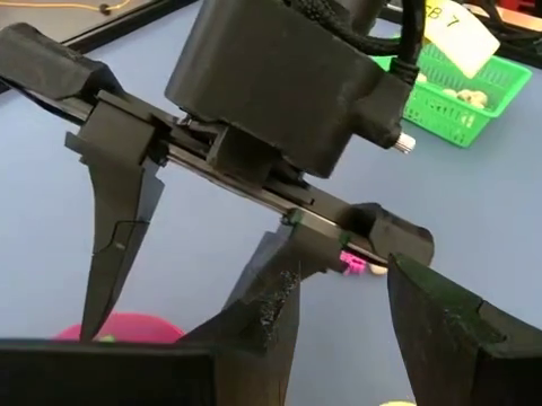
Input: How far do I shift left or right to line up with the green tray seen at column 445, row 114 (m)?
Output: Probably 0.137 m to the right.
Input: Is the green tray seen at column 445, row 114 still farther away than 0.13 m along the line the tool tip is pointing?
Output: Yes
